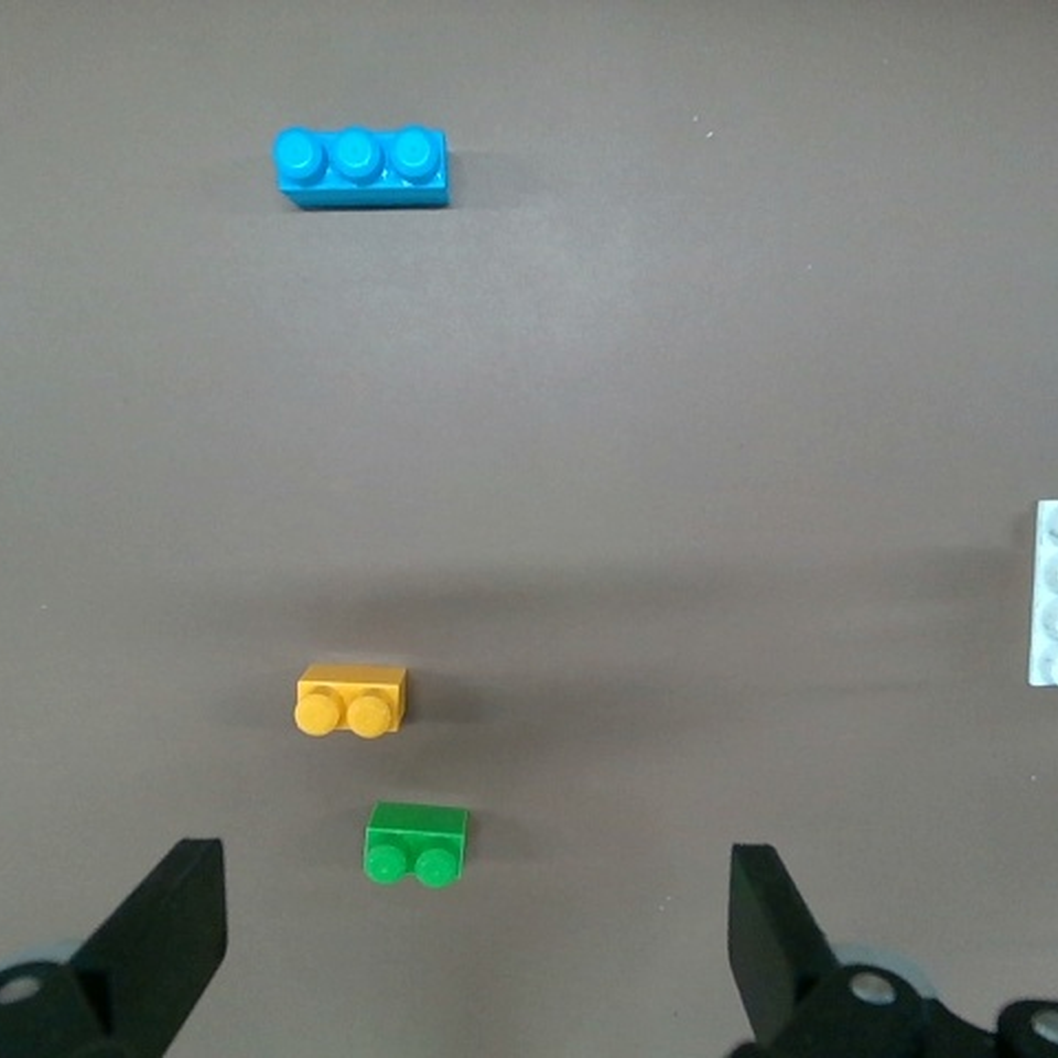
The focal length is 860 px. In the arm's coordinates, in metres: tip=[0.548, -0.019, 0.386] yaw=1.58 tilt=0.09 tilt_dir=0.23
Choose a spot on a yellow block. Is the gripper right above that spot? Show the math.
Yellow block: at (360, 699)
Going straight down, the gripper lands at: (507, 525)
Error right in the picture ~ -0.091 m
Error up in the picture ~ -0.096 m
Picture right, in the arm's axes = (cos(yaw), sin(yaw)) = (cos(1.58), sin(1.58)) = (-0.009, 1.000)
Picture up, in the arm's axes = (-sin(yaw), cos(yaw)) = (-1.000, -0.009)
Move = error right * picture right + error up * picture up = -0.091 * (-0.009, 1.000) + (-0.096) * (-1.000, -0.009) = (0.097, -0.090) m
Goal = tip + move = (0.548, -0.019) + (0.097, -0.090) = (0.645, -0.109) m
Distance to move = sqrt(0.097**2 + (-0.090)**2) = 0.132 m
Lined up (within 0.02 m)? 0.132 >= 0.02, so no
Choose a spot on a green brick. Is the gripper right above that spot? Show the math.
Green brick: at (413, 838)
Going straight down, the gripper lands at: (507, 525)
Error right in the picture ~ -0.064 m
Error up in the picture ~ -0.191 m
Picture right, in the arm's axes = (cos(yaw), sin(yaw)) = (cos(1.58), sin(1.58)) = (-0.009, 1.000)
Picture up, in the arm's axes = (-sin(yaw), cos(yaw)) = (-1.000, -0.009)
Move = error right * picture right + error up * picture up = -0.064 * (-0.009, 1.000) + (-0.191) * (-1.000, -0.009) = (0.192, -0.062) m
Goal = tip + move = (0.548, -0.019) + (0.192, -0.062) = (0.740, -0.081) m
Distance to move = sqrt(0.192**2 + (-0.062)**2) = 0.202 m
Lined up (within 0.02 m)? 0.202 >= 0.02, so no
